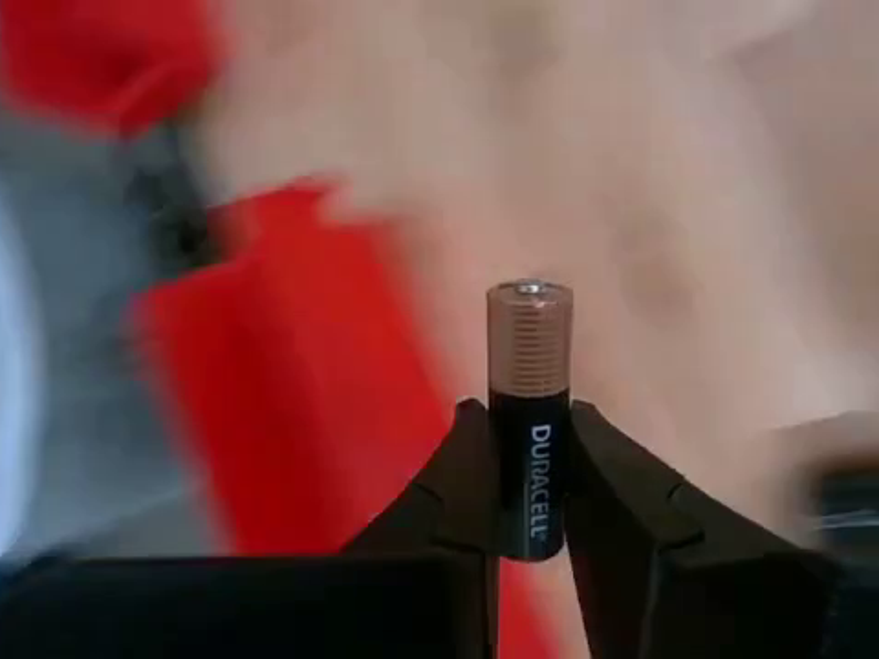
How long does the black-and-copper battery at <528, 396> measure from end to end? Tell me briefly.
Measured end to end, the black-and-copper battery at <528, 396> is approximately 4.5 centimetres.
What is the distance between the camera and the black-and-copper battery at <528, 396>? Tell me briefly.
Along the camera's viewing axis, the black-and-copper battery at <528, 396> is 9.1 centimetres out.
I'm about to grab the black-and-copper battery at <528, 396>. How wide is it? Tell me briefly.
A grasp on the black-and-copper battery at <528, 396> requires a jaw opening of about 1.2 centimetres.
